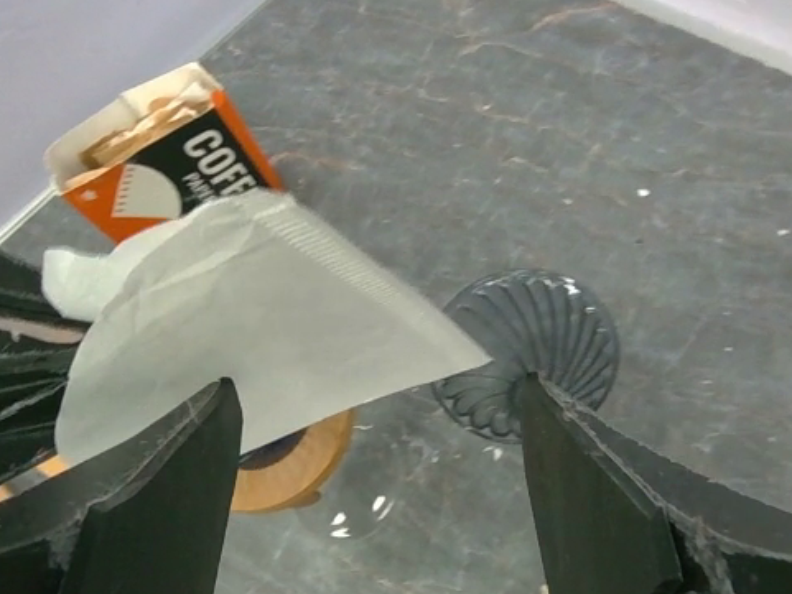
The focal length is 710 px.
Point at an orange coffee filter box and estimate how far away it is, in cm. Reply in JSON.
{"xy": [160, 155], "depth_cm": 52.3}
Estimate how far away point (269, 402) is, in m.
0.166
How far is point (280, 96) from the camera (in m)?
0.687
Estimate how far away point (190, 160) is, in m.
0.536
